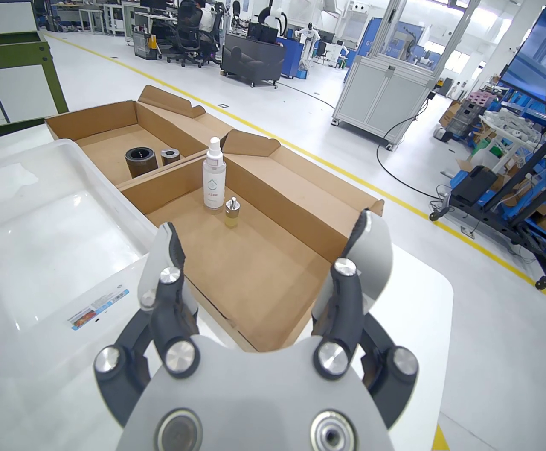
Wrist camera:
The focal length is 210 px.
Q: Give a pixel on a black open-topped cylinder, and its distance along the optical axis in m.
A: (139, 161), 0.363 metres
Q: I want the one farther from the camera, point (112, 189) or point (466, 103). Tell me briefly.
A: It's point (466, 103).
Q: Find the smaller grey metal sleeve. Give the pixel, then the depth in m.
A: (169, 157), 0.418 metres
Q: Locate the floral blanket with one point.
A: I'd need a view that shows the floral blanket, and this one doesn't.
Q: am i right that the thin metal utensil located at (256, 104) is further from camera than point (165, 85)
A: I can't tell, because I don't see any thin metal utensil.
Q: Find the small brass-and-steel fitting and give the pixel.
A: (232, 212)
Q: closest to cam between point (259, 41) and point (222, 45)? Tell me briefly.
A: Point (259, 41) is closer to the camera.
